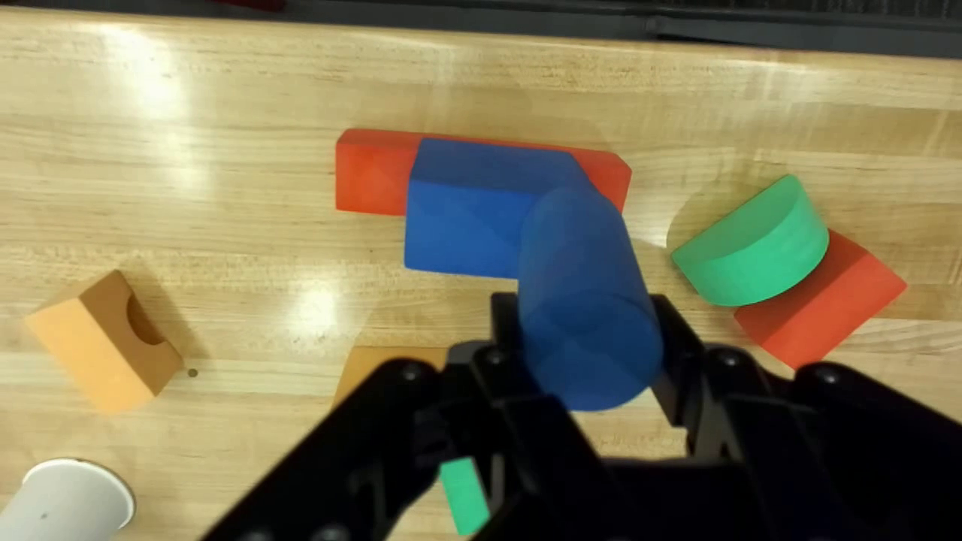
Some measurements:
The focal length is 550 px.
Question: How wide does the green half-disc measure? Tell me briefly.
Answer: roughly 5.3 cm

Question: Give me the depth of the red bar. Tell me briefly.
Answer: 27.0 cm from the camera.

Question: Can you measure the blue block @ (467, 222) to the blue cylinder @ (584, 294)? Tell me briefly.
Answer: Roughly 8.2 cm in a straight line.

